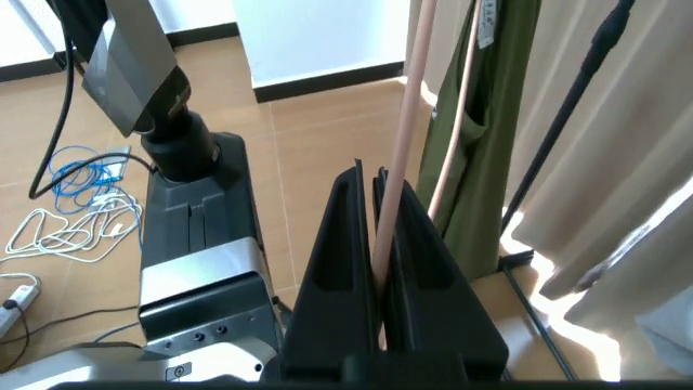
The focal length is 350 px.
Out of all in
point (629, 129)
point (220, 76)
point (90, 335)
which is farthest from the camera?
point (220, 76)

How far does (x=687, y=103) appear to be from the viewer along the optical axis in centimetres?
58.7

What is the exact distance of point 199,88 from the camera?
2001 mm

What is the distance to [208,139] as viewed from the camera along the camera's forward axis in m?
0.488

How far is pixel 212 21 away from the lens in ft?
7.446

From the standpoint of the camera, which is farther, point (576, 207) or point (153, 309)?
point (576, 207)

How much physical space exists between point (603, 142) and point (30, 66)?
115.19 inches

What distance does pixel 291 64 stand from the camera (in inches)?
70.07

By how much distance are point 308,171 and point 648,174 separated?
3.626 ft

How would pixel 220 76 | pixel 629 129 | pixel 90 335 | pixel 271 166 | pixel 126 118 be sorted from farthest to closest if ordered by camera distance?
pixel 220 76 > pixel 271 166 > pixel 90 335 > pixel 629 129 > pixel 126 118

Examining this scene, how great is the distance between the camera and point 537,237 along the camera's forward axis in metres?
1.135

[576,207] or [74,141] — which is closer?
[576,207]

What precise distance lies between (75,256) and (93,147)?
2.034ft

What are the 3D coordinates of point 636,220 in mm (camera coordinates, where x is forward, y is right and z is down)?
(762, 645, 55)

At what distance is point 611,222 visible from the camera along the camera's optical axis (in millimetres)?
830

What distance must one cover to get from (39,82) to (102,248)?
1541 mm

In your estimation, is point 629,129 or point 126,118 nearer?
point 126,118

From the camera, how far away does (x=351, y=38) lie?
5.738ft

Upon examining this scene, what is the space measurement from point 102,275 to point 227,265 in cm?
112.2

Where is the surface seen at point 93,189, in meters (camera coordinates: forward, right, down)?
(1.501, -1.086, -0.028)

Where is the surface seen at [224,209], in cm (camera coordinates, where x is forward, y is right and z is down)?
(46.4, -15.8, 1.9)

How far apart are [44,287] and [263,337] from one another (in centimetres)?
131.6

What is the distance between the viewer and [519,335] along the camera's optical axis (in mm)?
1013
